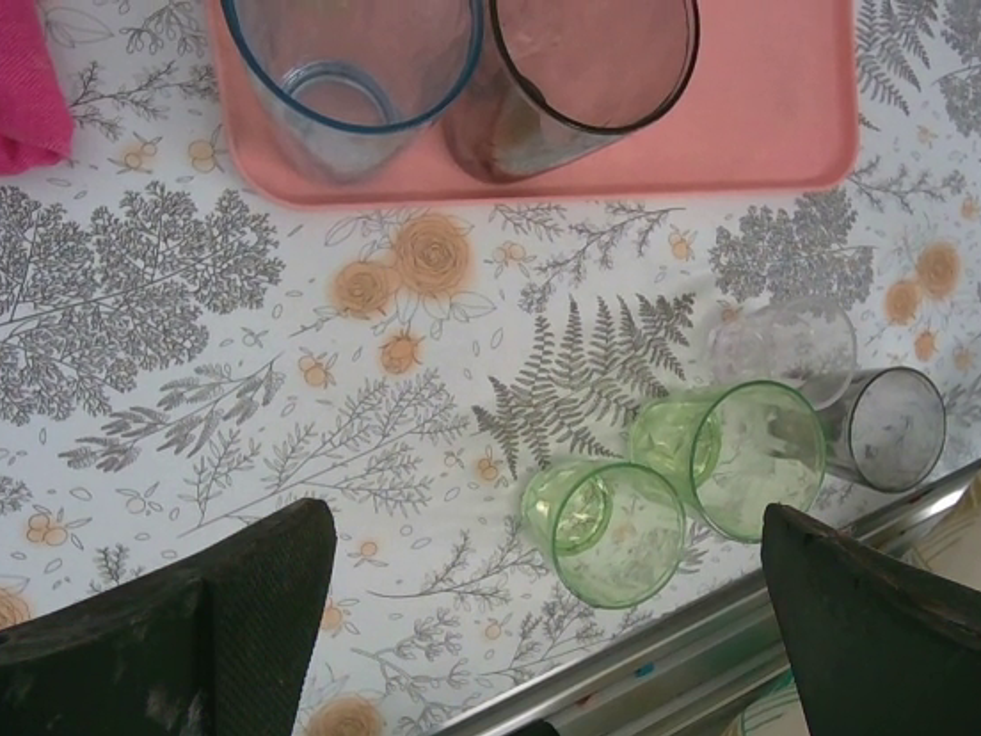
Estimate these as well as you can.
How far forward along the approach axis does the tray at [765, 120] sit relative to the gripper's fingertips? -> 34.9 centimeters
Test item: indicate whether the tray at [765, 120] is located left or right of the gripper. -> right
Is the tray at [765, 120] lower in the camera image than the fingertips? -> no
